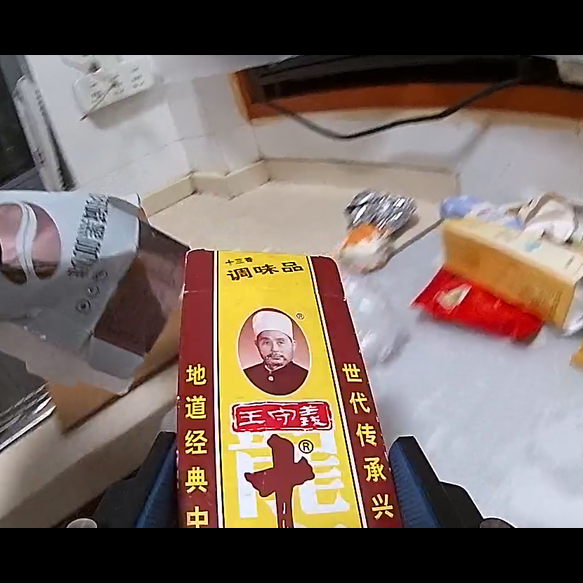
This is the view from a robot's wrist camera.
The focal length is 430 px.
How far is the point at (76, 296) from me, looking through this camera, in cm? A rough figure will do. Approximately 17 centimeters.
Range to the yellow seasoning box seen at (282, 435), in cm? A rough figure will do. I'd say 10 centimeters.
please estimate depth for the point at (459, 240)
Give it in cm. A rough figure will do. That's 30 centimeters.
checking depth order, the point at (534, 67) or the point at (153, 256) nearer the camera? That would be the point at (153, 256).
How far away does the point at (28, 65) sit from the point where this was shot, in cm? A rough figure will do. Roughly 62 centimeters from the viewpoint.
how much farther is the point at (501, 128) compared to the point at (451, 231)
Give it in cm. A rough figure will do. The point at (501, 128) sits 10 centimeters further back.
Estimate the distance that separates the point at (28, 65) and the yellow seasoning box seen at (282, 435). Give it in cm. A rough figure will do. ~84 centimeters
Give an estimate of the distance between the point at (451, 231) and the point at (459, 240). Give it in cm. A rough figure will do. It comes to 1 centimeter.
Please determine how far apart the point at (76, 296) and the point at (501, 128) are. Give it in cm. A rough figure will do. They're about 43 centimeters apart.
